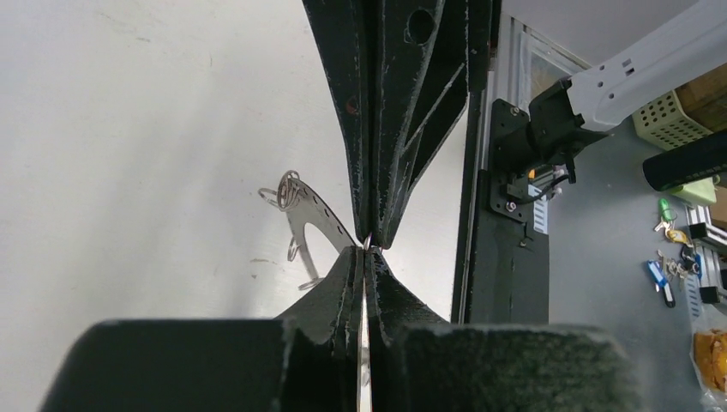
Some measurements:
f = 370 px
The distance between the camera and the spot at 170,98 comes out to 0.387 m.
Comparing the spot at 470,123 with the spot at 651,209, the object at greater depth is the spot at 651,209.
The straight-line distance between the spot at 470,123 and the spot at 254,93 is 0.316 m.
